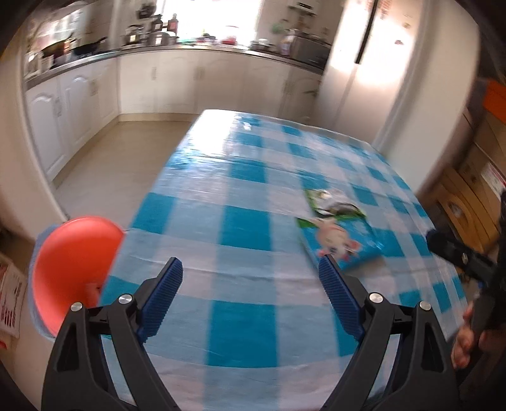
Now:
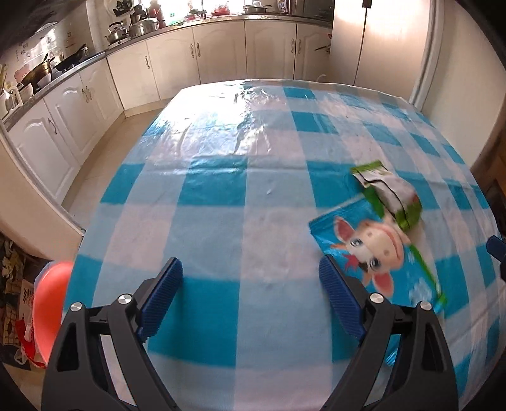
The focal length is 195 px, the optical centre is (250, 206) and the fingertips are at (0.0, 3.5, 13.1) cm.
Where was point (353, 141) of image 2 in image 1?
[324, 165]
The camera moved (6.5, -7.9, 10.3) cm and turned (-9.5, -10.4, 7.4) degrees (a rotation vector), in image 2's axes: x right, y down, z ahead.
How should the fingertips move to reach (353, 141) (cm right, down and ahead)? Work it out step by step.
Same point in image 1: (324, 165)
Lens distortion: too large to triangulate
Estimated depth ≈ 20.8 cm
Right of the camera ≈ 12.9 cm
Down from the camera ≈ -8.1 cm
From the fingertips = (right, down, depth) - fingertips = (12.9, -8.1, 20.8) - (0.0, 3.5, 13.1) = (12.9, -11.6, 7.7) cm
Between the fingers? no
